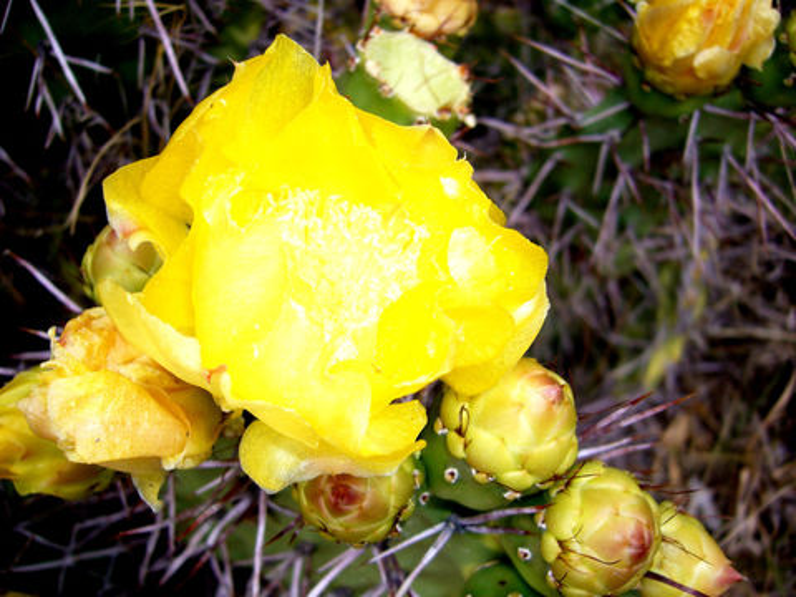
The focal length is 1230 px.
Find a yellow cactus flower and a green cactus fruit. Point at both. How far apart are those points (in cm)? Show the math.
Yellow cactus flower: pixel (319, 269), depth ≈ 22.7 cm
Green cactus fruit: pixel (514, 427), depth ≈ 20.9 cm
Gap in the image plane ≈ 4.4 cm
Depth gap = 22.7 − 20.9 = 1.8 cm
Distance = √(gap in the image plane² + depth gap²) = √(4.4² + 1.8²) = 4.8 cm
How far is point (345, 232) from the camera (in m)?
0.23
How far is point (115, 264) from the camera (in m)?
0.22
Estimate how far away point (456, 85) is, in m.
0.24
